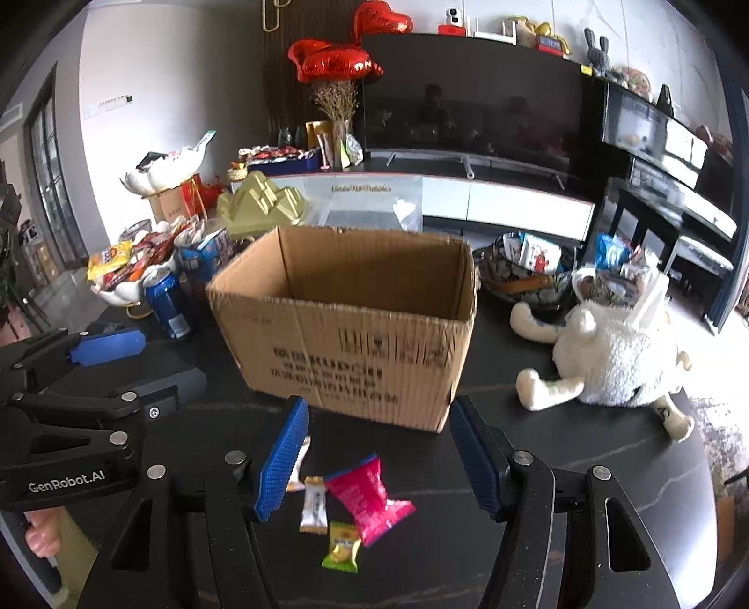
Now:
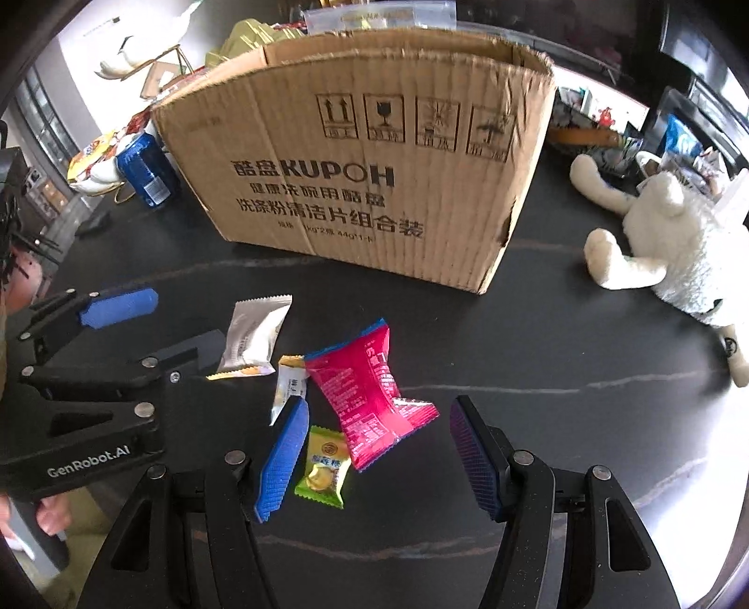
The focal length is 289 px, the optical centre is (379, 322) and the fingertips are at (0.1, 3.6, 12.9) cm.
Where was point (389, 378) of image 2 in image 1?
[383, 489]
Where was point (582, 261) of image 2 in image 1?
[515, 394]
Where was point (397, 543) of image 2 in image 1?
[396, 593]
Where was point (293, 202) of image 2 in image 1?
[314, 378]
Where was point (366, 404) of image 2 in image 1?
[369, 504]
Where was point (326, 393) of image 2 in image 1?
[342, 500]
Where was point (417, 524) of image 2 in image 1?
[410, 579]
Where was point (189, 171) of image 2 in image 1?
[234, 342]
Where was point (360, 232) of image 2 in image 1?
[358, 399]
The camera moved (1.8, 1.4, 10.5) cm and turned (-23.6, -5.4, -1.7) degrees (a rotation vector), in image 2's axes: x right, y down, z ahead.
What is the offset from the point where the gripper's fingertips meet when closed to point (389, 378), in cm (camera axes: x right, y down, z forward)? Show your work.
Match in image 1: (383, 489)
Lens distortion: too large to triangulate
Depth by eye ~ 15.3 cm
Right of the camera = (x - centre x) * depth / focal length = (389 - 379) * 15.3 / 289 = 0.5 cm
Down from the camera = (y - centre y) * depth / focal length = (378 - 322) * 15.3 / 289 = 3.0 cm
Offset = (right, down, depth) - fingertips = (0.5, 3.0, 15.3) - (0.1, 3.6, 12.9) = (0.4, -0.6, 2.4) cm
Would closing now pinch that exact spot? no
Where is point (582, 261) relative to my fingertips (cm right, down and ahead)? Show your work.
Match in image 1: (515, 394)
Lens distortion: too large to triangulate
Depth by eye ~ 20.4 cm
Right of the camera ~ 17.9 cm
Down from the camera ~ -5.4 cm
Offset = (right, down, depth) - fingertips = (17.9, -5.4, 20.4) - (0.1, 3.6, 12.9) = (17.8, -9.0, 7.5) cm
Would closing now pinch that exact spot? no
